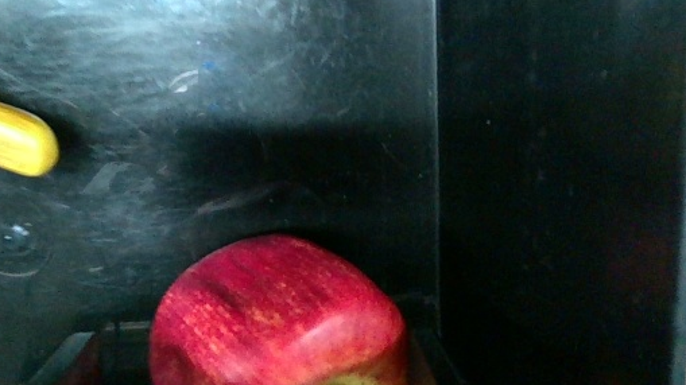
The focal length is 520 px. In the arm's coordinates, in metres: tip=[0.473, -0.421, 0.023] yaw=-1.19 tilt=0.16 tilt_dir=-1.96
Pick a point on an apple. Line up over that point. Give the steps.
Apple: at (278, 347)
Where the gripper would land: (255, 343)
Error right in the image ≈ 0.004 m
Error up in the image ≈ 0.020 m
Image right, in the arm's axes = (cos(yaw), sin(yaw)) = (cos(-1.19), sin(-1.19)) = (0.372, -0.928)
Image up, in the arm's axes = (-sin(yaw), cos(yaw)) = (0.928, 0.372)
Move = error right · image right + error up · image up = 0.004 · (0.372, -0.928) + 0.020 · (0.928, 0.372) = (0.020, 0.004) m
Goal = tip + move = (0.473, -0.421) + (0.020, 0.004) = (0.493, -0.417) m
Length of the move = √(0.020² + 0.004²) = 0.02040 m
Lined up to begin with (within 0.02 m)? 0.02040 ≥ 0.02, so no
